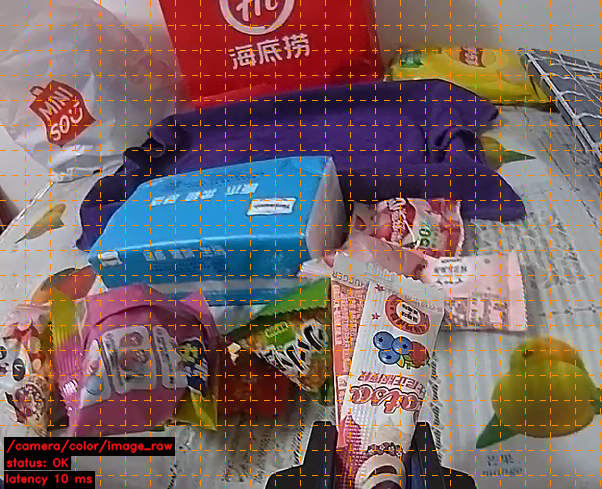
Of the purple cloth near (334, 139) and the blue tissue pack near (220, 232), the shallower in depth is the blue tissue pack.
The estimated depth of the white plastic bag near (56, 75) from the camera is 0.45 m.
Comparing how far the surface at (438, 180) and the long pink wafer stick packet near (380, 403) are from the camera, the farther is the surface at (438, 180).
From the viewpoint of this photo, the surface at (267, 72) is 0.48 m away.
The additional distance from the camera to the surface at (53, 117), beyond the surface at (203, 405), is 0.34 m.
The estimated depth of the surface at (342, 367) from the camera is 0.11 m.
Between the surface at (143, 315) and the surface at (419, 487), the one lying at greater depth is the surface at (143, 315).
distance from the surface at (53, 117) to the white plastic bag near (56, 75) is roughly 0.08 m
